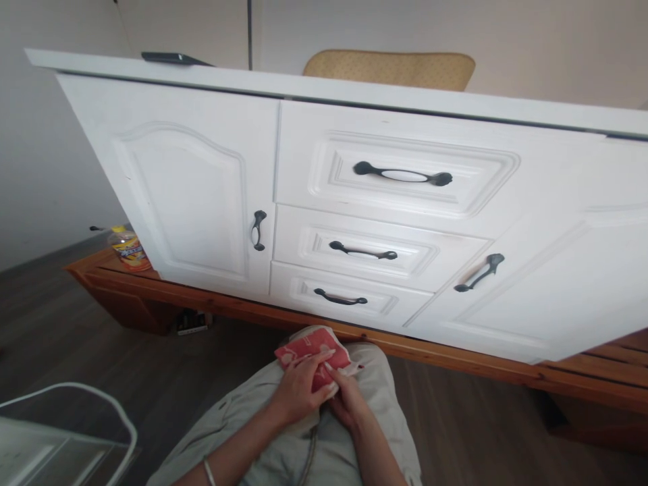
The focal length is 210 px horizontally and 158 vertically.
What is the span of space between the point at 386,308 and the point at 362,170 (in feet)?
1.56

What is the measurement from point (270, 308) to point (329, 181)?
1.885ft

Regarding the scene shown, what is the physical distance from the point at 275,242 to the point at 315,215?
13.9 centimetres

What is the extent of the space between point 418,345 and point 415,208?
0.59 meters

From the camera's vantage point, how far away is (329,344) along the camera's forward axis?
1.720 feet

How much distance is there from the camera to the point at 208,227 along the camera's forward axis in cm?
49.2

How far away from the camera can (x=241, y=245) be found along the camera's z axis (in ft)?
1.67

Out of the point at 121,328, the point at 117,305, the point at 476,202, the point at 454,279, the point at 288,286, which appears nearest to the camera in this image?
the point at 476,202

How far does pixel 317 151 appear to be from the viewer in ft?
1.03

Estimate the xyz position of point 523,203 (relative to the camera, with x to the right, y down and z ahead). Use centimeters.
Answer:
(29.6, -7.9, 33.4)

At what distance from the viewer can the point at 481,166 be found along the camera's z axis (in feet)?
0.98

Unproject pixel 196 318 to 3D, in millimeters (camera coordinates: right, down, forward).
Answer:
(-676, 533, 1073)

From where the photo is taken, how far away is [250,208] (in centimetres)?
42.5

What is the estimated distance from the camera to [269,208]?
1.371 feet

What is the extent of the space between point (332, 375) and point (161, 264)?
635 mm

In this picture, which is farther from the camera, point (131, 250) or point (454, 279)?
point (131, 250)

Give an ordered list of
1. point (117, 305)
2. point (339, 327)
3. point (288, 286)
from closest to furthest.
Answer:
point (288, 286)
point (339, 327)
point (117, 305)

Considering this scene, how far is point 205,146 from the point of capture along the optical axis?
1.145 feet

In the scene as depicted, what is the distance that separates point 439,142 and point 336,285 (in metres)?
0.43

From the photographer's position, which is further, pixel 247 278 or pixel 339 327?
pixel 339 327

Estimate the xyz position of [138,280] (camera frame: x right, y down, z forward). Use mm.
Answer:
(-682, 182, 727)

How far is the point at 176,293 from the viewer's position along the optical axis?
0.69 m

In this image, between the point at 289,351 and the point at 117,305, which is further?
the point at 117,305
